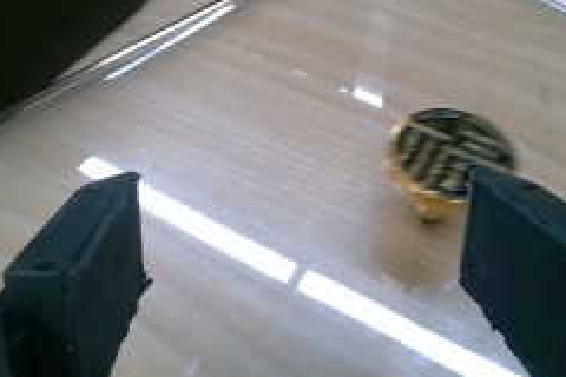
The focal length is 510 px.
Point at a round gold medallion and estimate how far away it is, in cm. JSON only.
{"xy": [444, 140], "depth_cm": 13.3}
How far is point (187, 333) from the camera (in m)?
0.137
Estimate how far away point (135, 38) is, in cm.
21.7
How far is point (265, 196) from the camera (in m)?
0.164
